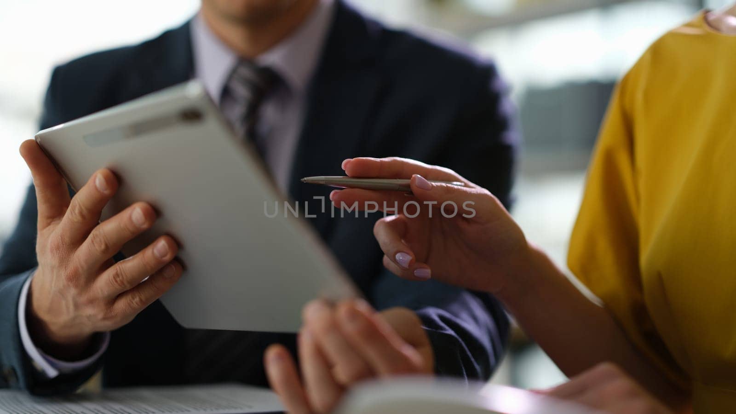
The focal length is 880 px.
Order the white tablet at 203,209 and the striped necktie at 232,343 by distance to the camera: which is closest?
white tablet
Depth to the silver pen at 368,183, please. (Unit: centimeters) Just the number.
68.8
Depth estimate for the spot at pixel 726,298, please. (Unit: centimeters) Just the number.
76.0
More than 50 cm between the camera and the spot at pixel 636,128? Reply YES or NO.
YES
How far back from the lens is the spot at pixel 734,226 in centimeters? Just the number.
75.1
